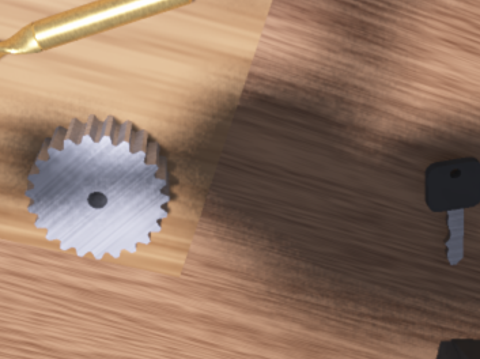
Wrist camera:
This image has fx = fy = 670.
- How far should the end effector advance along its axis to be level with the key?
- 0.127 m.
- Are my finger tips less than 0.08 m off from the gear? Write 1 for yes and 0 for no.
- 0
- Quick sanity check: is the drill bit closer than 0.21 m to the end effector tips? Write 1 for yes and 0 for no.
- 1
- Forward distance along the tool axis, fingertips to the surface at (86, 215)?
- 0.114 m.
